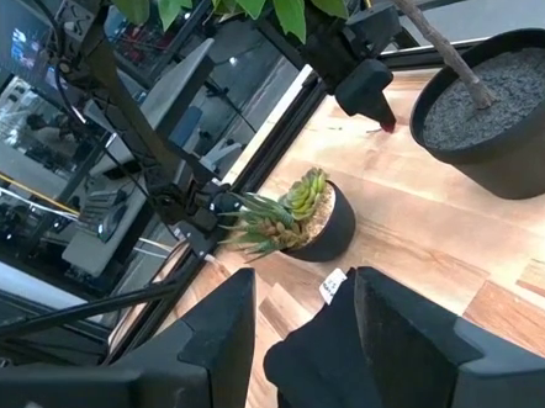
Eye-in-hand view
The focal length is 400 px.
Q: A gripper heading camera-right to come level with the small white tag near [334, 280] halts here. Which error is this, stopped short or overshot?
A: stopped short
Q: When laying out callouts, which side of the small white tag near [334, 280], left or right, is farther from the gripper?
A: right
